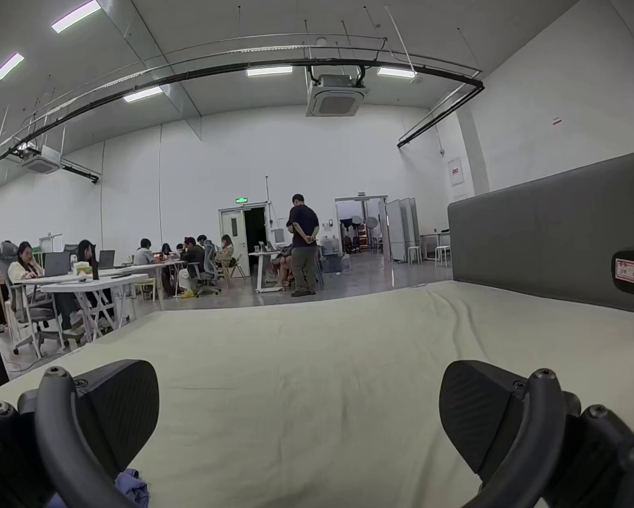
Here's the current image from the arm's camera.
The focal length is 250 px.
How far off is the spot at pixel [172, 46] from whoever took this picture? 3.34 m
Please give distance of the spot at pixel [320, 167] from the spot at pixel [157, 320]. 6.96 m
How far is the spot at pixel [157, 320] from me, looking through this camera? 1.14 m
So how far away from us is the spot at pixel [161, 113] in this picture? 5.84 m
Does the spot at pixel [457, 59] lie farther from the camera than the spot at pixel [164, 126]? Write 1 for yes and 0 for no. 0
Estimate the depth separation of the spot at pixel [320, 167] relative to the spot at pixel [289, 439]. 6.96 m
